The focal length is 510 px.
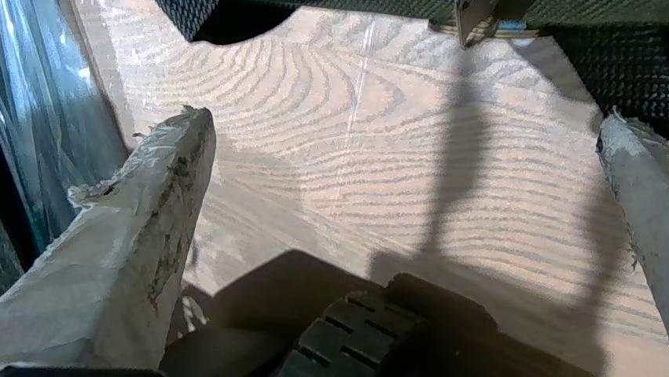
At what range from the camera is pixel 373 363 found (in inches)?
11.84

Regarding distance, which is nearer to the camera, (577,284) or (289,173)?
(577,284)

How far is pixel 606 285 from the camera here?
0.904 feet

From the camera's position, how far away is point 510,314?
327mm

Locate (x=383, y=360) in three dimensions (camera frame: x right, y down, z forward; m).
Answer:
(0.029, 0.100, 0.301)

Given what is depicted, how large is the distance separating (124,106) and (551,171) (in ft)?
1.368

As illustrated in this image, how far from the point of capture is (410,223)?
0.345 metres

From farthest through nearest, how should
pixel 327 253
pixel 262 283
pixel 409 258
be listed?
pixel 262 283 → pixel 327 253 → pixel 409 258

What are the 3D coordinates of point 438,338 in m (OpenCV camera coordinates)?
(0.073, 0.104, 0.355)

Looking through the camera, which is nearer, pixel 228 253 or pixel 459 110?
pixel 459 110

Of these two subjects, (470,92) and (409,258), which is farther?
(409,258)

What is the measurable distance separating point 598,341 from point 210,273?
1.299 ft

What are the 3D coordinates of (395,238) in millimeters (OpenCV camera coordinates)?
(43, 35, 361)

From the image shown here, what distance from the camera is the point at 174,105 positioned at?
46.0 cm

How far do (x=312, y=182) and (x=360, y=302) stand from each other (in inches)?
3.86

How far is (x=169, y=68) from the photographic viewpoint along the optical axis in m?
0.439

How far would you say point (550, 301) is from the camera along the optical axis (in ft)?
0.997

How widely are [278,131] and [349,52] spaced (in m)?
0.099

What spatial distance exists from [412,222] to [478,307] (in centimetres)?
7.2

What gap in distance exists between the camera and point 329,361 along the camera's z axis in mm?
308

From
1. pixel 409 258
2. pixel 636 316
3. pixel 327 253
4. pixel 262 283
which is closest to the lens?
pixel 636 316

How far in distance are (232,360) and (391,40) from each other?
0.276 meters

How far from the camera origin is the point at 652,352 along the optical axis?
277 mm
